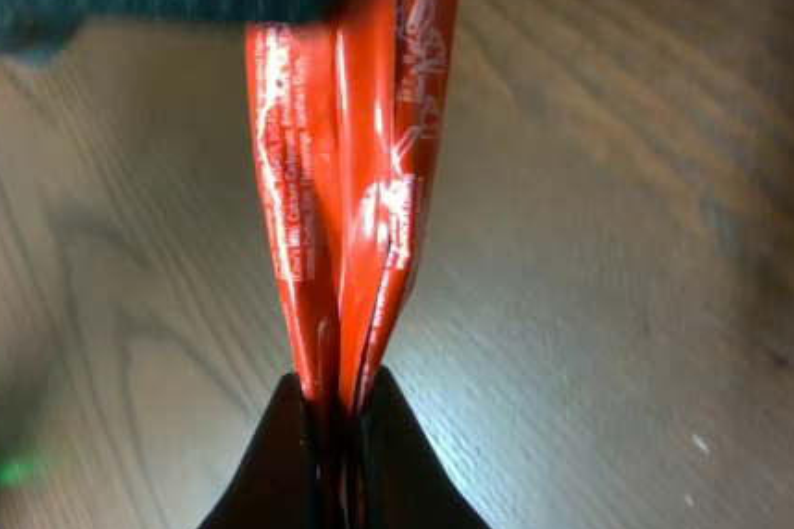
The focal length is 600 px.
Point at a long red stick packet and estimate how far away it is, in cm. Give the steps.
Location: (348, 76)
Endpoints: (253, 134), (435, 156)
Apparent size = √((435 − 253)² + (156 − 134)²) = 183 px
Physical size ≈ 2.4 cm
Distance from the camera = focal length × physical size / apparent size = 600 × 2.4 / 183 = 7.9 cm
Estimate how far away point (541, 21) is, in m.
0.247
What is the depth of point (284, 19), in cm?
6.8
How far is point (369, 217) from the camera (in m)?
0.079
